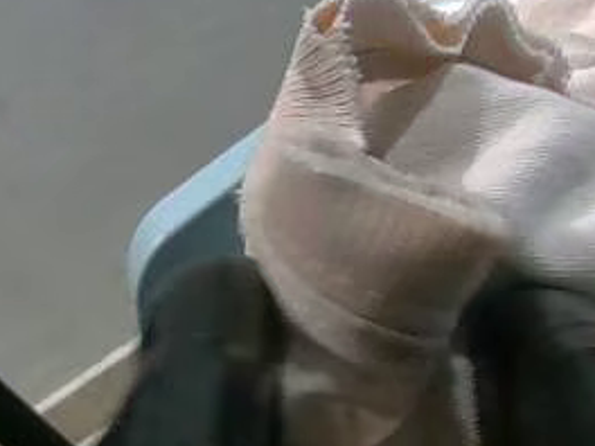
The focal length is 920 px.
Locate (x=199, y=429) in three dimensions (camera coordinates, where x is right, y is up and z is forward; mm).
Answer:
(-7, -15, 67)

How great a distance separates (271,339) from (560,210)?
0.111 ft

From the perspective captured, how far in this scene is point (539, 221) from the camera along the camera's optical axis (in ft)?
0.304

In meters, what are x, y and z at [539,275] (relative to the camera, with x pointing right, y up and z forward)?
(0.025, -0.006, 0.092)

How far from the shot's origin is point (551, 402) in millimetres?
77

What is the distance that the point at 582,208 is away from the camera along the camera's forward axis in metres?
0.095

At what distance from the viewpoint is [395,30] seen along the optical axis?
0.099 meters

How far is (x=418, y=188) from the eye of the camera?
0.083m

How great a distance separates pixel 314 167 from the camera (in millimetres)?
82

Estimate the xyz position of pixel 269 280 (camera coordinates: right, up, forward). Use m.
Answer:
(-0.003, -0.006, 0.087)

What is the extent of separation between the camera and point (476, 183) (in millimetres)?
93

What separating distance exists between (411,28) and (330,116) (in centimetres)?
1.8

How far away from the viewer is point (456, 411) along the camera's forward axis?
0.309 ft

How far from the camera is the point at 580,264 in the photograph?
92 millimetres

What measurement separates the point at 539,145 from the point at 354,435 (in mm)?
36
